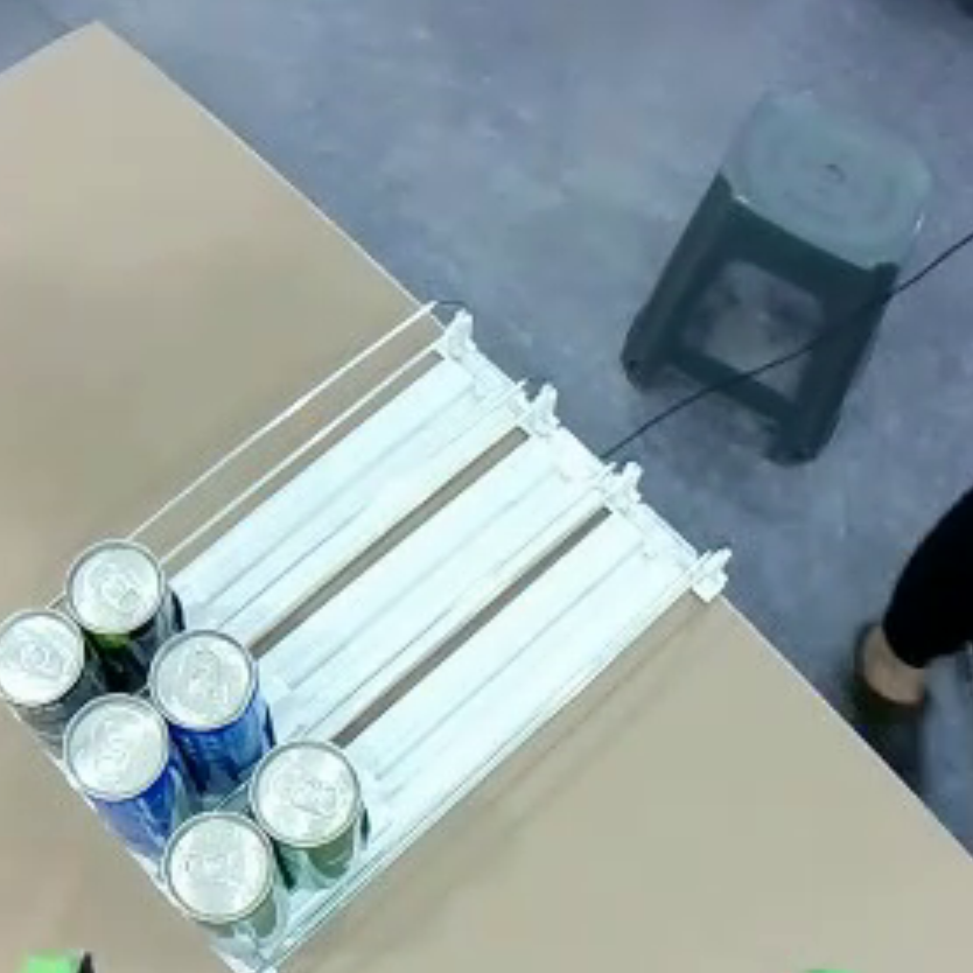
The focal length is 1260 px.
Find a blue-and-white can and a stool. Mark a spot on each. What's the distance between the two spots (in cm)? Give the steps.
Blue-and-white can: at (204, 691), depth ≈ 59.3 cm
Stool: at (813, 201), depth ≈ 147.8 cm
Gap across the image ≈ 84.1 cm
Depth gap = 147.8 − 59.3 = 88.5 cm
Total distance = √(gap across the image² + depth gap²) = √(84.1² + 88.5²) = 122.1 cm
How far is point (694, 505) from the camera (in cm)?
179.6
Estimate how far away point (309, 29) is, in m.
2.05
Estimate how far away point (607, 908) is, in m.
0.71
